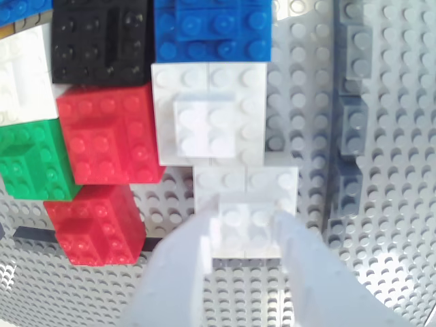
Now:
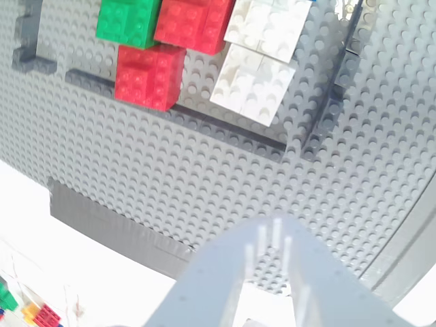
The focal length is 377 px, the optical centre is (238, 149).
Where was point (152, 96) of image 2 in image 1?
[110, 252]
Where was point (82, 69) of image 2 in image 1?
[27, 225]
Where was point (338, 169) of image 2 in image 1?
[374, 235]
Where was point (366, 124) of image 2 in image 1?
[393, 173]
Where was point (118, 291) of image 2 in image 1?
out of view
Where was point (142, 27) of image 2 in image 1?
[55, 174]
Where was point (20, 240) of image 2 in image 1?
out of view
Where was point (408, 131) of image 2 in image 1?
out of view
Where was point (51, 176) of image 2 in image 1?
out of view
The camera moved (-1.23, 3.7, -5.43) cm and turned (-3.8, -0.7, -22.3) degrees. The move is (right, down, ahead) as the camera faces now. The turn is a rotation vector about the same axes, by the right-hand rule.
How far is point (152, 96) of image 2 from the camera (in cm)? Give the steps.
Match in image 1: (110, 252)
Lens distortion: too large to triangulate
Depth ≈ 19.0 cm
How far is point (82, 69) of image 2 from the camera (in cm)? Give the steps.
Match in image 1: (27, 225)
Lens distortion: too large to triangulate
Depth ≈ 21.6 cm
